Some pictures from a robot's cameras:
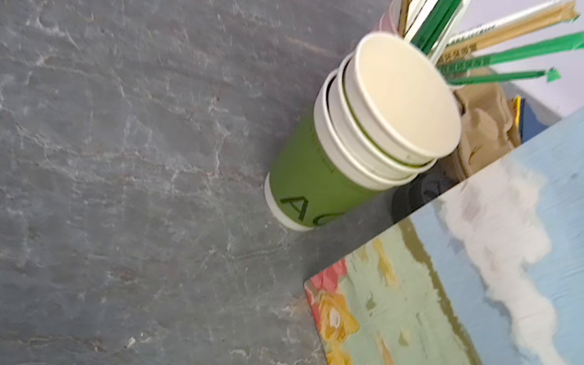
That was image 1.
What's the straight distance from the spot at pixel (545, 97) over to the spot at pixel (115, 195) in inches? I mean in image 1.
31 in
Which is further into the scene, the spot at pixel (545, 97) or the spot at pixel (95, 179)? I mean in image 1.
the spot at pixel (545, 97)
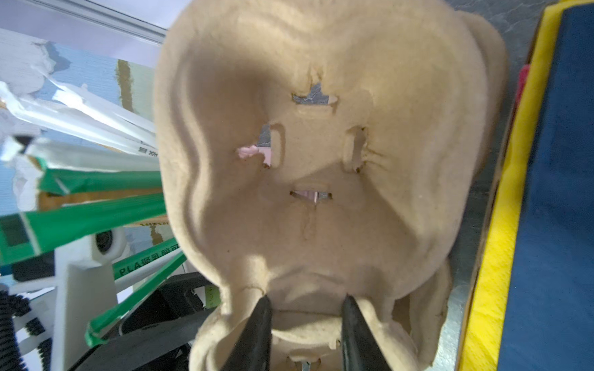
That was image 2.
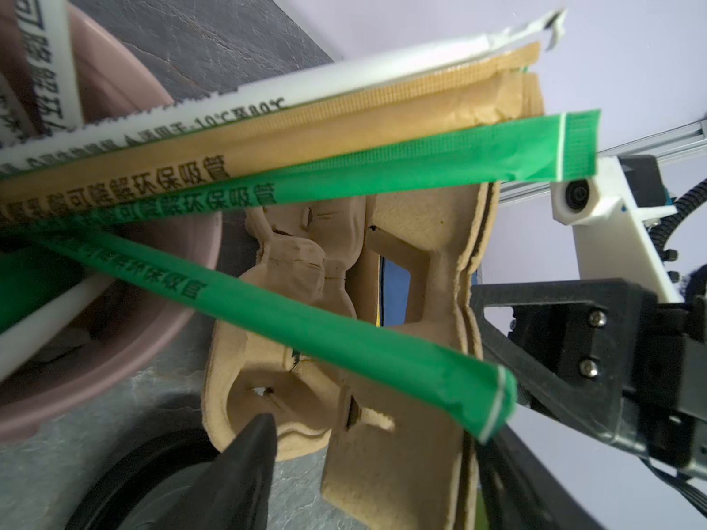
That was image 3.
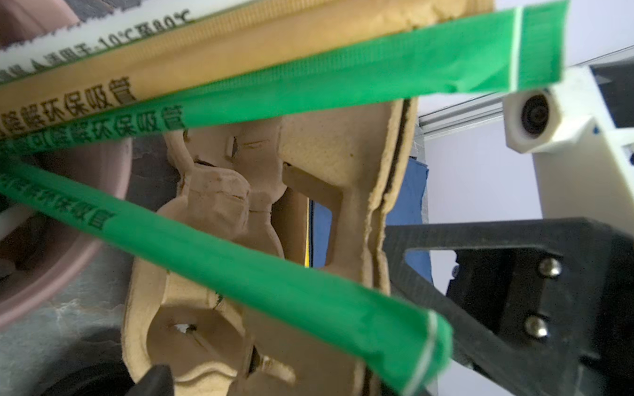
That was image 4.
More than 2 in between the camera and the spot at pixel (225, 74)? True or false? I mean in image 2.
true
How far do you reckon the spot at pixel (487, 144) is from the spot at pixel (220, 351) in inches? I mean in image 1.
15 in
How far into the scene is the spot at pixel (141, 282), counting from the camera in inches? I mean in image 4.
6 in
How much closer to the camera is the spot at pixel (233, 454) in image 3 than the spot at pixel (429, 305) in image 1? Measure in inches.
7 in
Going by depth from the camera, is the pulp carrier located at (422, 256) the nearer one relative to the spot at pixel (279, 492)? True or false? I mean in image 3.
true
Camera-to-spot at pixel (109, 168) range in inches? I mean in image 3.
3 in
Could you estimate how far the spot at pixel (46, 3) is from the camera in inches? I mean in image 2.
19 in
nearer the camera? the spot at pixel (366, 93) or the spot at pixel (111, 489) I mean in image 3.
the spot at pixel (366, 93)
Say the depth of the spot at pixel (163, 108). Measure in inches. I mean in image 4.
3 in
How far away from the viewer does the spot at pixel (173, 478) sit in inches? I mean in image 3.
6 in
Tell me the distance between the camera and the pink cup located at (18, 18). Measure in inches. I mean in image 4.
3 in
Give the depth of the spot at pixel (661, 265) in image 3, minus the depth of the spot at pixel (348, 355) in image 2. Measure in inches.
3 in
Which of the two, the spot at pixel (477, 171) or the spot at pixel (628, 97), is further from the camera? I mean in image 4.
the spot at pixel (477, 171)
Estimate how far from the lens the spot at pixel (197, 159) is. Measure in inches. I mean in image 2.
3 in
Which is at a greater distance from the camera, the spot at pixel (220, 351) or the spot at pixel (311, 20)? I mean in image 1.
the spot at pixel (311, 20)
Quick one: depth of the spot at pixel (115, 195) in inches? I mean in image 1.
12 in
